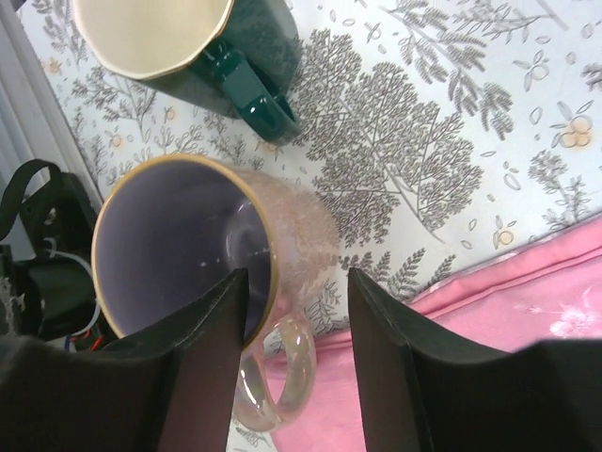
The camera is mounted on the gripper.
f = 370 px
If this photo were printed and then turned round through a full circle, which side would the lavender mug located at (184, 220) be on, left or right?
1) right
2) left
2

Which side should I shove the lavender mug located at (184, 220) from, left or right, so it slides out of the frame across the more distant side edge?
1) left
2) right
1

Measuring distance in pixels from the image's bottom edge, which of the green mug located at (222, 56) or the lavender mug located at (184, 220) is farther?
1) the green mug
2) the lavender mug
1

